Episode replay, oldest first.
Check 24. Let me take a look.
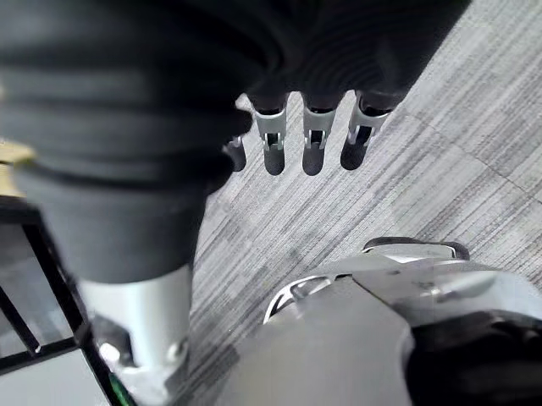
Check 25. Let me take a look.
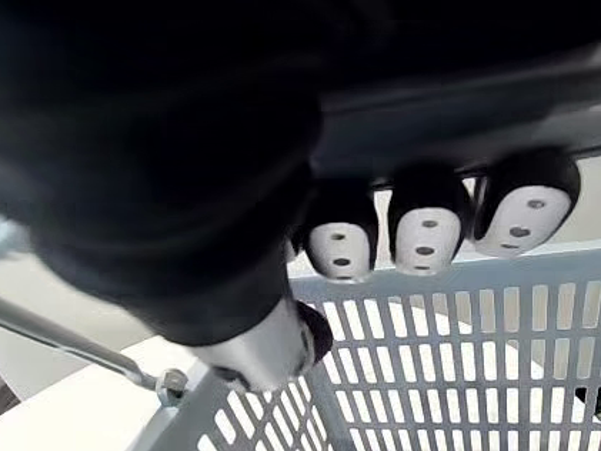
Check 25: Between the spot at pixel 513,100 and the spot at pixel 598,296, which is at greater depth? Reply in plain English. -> The spot at pixel 598,296 is farther.
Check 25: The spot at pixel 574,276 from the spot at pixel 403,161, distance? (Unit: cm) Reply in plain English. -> It comes to 20.8 centimeters.
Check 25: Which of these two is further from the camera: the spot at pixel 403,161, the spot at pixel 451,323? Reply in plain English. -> The spot at pixel 451,323 is more distant.
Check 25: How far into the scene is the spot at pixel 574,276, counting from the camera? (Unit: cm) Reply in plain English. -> 23.2 centimeters, roughly.
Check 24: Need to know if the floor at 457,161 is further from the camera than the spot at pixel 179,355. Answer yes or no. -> yes
